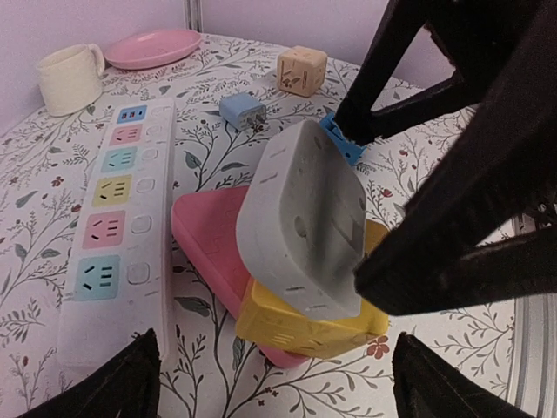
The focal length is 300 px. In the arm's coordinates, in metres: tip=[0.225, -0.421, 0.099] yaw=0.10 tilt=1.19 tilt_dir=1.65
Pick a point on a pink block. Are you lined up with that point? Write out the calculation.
Pink block: pixel (204, 215)
Going straight down, the gripper lands at: (267, 388)
Offset right in the picture ~ -0.045 m
Offset up in the picture ~ 0.099 m
Picture right, in the arm's axes = (cos(yaw), sin(yaw)) = (cos(0.10), sin(0.10)) = (0.995, 0.100)
Picture up, in the arm's axes = (-sin(yaw), cos(yaw)) = (-0.100, 0.995)
Move = offset right * picture right + offset up * picture up = -0.045 * (0.995, 0.100) + 0.099 * (-0.100, 0.995) = (-0.055, 0.094) m
New position = tip + move = (0.225, -0.421) + (-0.055, 0.094) = (0.170, -0.327) m
Distance to move = sqrt((-0.055)**2 + 0.094**2) = 0.109 m
Lined up (within 0.02 m)? 0.109 >= 0.02, so no
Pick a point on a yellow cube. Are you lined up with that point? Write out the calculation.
Yellow cube: pixel (300, 65)
Going straight down, the gripper lands at: (267, 388)
Offset right in the picture ~ 0.034 m
Offset up in the picture ~ 0.361 m
Picture right, in the arm's axes = (cos(yaw), sin(yaw)) = (cos(0.10), sin(0.10)) = (0.995, 0.100)
Picture up, in the arm's axes = (-sin(yaw), cos(yaw)) = (-0.100, 0.995)
Move = offset right * picture right + offset up * picture up = 0.034 * (0.995, 0.100) + 0.361 * (-0.100, 0.995) = (-0.002, 0.363) m
New position = tip + move = (0.225, -0.421) + (-0.002, 0.363) = (0.223, -0.058) m
Distance to move = sqrt((-0.002)**2 + 0.363**2) = 0.363 m
Lined up (within 0.02 m)? 0.363 >= 0.02, so no
